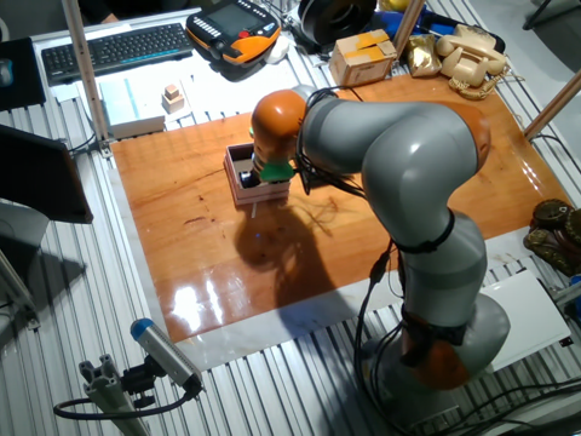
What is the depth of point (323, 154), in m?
0.966
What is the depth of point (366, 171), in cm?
81.9
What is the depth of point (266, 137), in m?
1.117
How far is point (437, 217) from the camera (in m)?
0.816
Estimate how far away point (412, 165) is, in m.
0.771
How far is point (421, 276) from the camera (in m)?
0.906
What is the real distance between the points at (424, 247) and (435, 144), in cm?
16.7
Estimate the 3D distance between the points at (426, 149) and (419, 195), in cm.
6.6
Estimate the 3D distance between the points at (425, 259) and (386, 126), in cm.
22.6
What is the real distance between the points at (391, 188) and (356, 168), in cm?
18.1
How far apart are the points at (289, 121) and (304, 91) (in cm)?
10.3
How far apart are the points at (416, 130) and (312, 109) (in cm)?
25.1
